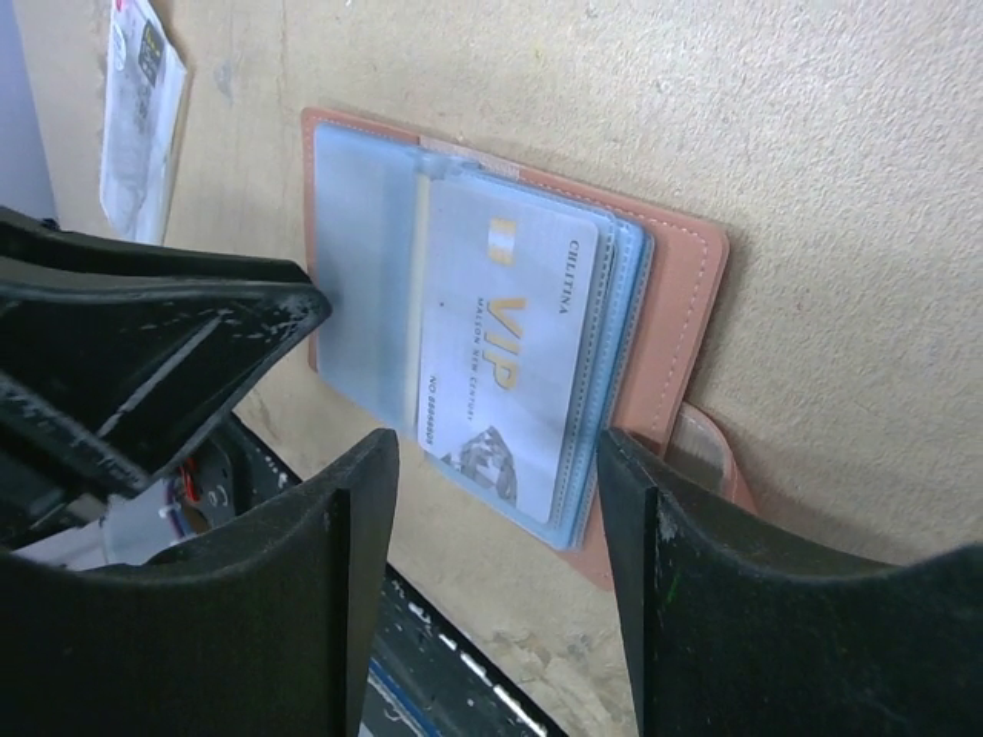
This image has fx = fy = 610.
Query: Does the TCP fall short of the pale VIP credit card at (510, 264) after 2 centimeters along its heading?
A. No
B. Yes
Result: B
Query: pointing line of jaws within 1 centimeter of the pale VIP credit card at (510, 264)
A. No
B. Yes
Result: A
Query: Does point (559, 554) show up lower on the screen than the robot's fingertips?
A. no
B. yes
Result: B
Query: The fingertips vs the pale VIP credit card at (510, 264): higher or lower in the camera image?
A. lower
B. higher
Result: A
